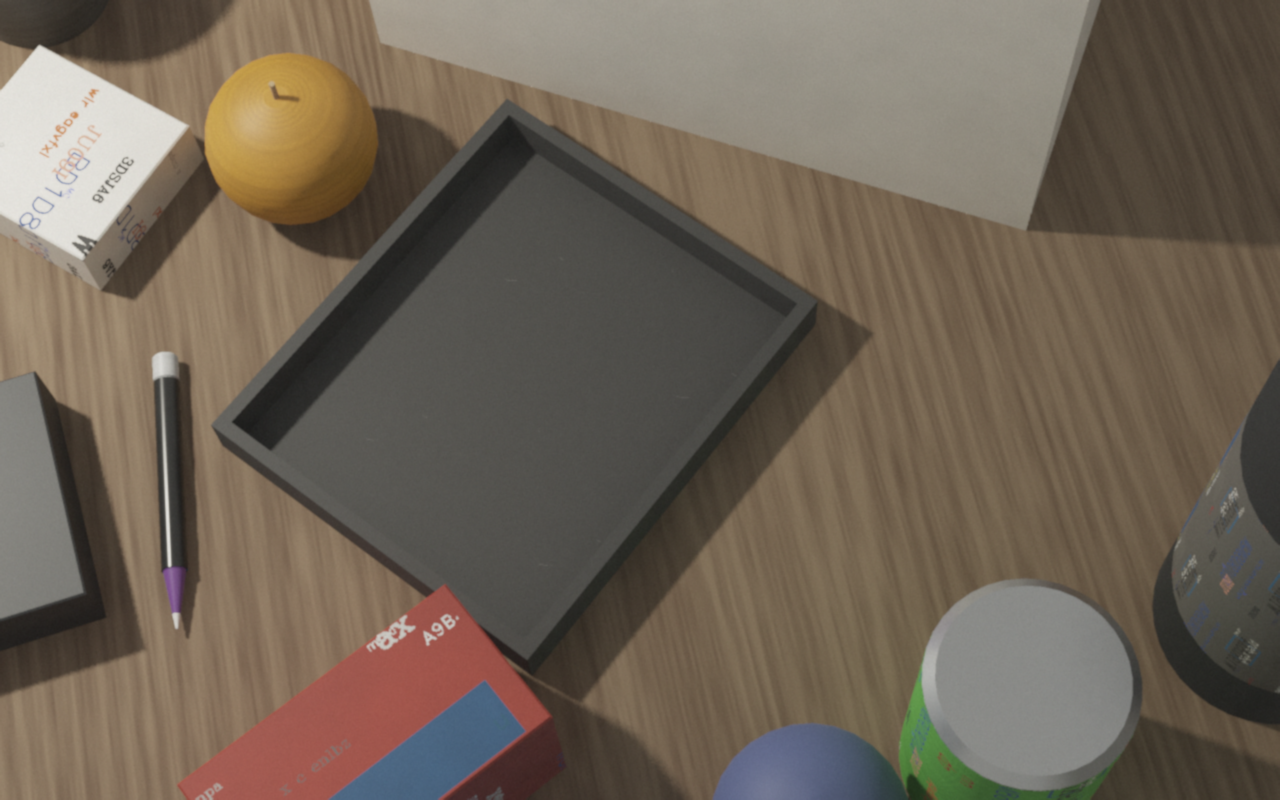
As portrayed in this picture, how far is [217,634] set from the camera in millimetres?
840

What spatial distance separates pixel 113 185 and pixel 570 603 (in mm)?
270

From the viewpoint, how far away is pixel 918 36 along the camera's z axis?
801 mm

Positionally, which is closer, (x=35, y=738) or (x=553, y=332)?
(x=35, y=738)

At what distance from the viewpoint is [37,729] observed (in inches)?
32.55

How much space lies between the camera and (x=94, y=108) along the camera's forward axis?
2.978 ft

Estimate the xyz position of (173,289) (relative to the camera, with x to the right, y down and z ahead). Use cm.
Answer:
(-20.0, -4.7, 90.4)

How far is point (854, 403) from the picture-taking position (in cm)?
87.1

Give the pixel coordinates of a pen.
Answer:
[170,478]

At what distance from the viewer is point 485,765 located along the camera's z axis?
0.740 m

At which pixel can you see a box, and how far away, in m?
[85, 166], 0.896 m

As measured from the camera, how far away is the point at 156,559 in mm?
854

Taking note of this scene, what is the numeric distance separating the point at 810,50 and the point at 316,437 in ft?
0.839

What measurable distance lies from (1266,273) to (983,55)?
17.9 centimetres

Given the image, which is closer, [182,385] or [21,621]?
[21,621]

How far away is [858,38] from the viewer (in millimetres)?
816

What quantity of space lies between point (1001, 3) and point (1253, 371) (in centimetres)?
20.9

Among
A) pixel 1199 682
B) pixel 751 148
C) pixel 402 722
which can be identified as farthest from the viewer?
pixel 751 148

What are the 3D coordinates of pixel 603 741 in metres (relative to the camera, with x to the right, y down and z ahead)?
(-0.014, 0.132, 0.817)
